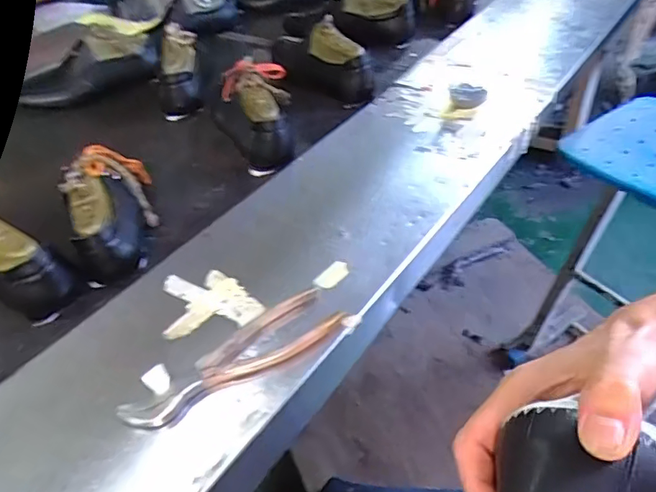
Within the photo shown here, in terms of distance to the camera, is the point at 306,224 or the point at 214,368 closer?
the point at 214,368

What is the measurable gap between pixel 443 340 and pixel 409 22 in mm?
662

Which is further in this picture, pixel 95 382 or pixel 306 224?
pixel 306 224

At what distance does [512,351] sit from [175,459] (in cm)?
83.5

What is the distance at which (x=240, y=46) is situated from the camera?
109.0 cm

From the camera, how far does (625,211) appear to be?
122.4cm

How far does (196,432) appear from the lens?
39.3cm

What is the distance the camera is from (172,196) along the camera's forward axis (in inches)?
27.19

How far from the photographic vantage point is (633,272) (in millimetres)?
1307

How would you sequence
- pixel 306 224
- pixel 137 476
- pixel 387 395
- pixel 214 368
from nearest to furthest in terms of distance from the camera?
pixel 137 476, pixel 214 368, pixel 306 224, pixel 387 395

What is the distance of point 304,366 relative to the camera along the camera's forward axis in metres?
0.43

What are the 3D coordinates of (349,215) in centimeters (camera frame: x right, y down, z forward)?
(2.4, -3.4, 55.7)

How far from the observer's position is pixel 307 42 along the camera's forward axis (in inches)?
32.42

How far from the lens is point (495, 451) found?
0.27m

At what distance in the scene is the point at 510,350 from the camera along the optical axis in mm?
1048

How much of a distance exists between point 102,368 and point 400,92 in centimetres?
55.6

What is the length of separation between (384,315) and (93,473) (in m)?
0.29

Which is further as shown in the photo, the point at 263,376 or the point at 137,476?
the point at 263,376

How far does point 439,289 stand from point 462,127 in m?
0.62

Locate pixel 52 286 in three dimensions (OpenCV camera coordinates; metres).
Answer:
(-0.288, 0.042, 0.520)

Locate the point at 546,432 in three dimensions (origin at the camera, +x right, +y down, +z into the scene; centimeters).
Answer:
(10.7, 9.1, 24.3)

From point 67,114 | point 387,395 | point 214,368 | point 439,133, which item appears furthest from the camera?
point 387,395

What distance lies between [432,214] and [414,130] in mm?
172
